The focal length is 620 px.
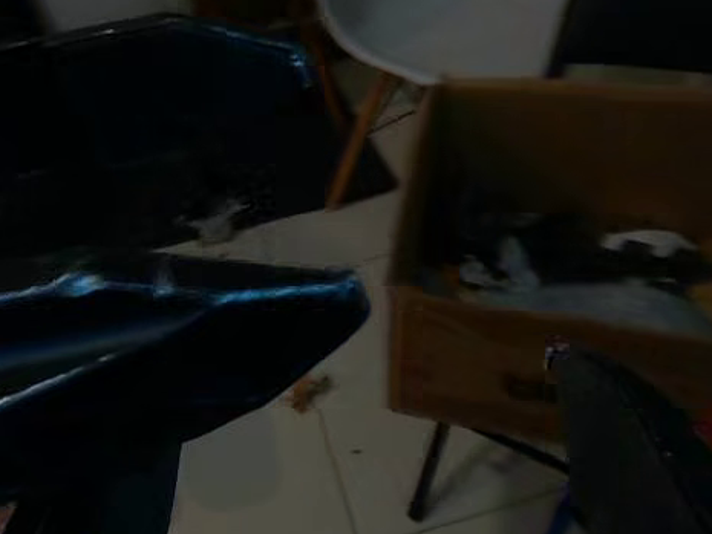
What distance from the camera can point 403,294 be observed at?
424 mm

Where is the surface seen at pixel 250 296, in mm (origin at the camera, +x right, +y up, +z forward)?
(-11, -3, 67)

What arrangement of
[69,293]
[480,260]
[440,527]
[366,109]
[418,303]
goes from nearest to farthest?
[69,293]
[418,303]
[480,260]
[440,527]
[366,109]

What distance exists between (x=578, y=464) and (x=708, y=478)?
0.026m

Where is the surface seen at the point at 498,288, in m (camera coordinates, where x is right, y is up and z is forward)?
(0.135, -0.020, 0.598)

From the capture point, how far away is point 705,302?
0.573 metres

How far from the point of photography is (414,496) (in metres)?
0.850

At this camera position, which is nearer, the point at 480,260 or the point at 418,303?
the point at 418,303

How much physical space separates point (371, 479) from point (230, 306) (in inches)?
34.93

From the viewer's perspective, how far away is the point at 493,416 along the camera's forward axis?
1.669 feet

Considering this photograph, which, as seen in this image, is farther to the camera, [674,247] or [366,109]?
[366,109]

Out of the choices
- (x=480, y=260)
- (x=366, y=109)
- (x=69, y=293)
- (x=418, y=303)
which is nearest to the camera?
(x=69, y=293)

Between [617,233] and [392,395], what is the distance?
12.90 inches

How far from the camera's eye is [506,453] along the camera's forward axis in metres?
0.910

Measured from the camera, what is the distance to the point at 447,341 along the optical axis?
44.9 centimetres

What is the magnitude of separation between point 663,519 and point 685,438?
0.011 metres

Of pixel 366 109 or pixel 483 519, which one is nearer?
pixel 483 519

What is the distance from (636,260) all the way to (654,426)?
0.595m

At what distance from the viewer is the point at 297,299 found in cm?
6.9

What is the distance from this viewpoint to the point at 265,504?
88.7 cm

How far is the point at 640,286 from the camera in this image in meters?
0.586

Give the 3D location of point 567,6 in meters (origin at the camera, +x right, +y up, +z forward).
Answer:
(0.226, 0.280, 0.683)
